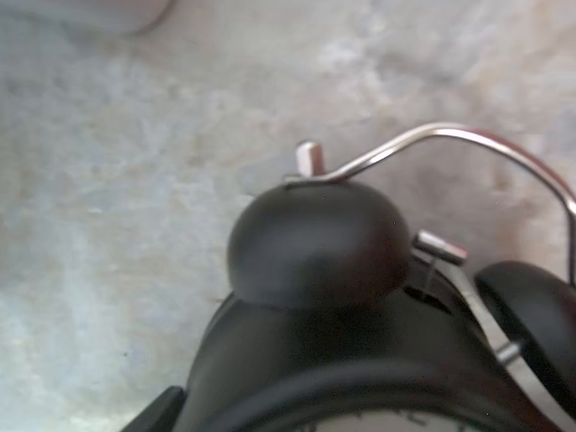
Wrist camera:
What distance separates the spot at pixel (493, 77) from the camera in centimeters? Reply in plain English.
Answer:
It's about 7.5 cm away.
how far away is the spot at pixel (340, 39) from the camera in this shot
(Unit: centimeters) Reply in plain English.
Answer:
It's about 7.8 cm away.
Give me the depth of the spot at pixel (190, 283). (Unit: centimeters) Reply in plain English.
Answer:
10.0 cm from the camera.
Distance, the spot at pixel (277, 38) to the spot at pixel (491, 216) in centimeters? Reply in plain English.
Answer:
That's roughly 7.1 cm.
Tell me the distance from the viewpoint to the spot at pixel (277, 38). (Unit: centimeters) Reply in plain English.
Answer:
It's roughly 8.0 cm from the lens.
